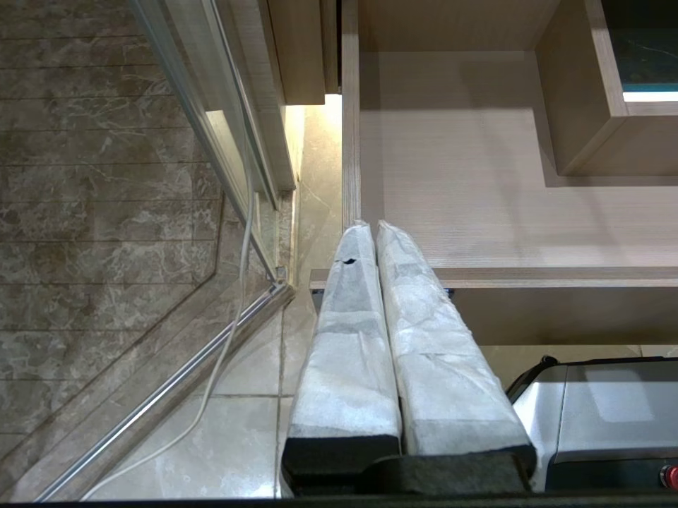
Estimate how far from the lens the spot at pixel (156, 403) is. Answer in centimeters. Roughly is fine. That's 68 centimeters.
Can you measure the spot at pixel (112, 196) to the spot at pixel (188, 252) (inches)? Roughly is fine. I'd say 7 inches.
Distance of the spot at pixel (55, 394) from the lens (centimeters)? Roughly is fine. Its depth is about 70 centimeters.
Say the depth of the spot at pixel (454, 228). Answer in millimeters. 548 millimeters.
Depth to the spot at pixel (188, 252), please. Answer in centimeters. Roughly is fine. Roughly 79 centimeters.
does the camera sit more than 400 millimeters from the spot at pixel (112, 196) Yes.
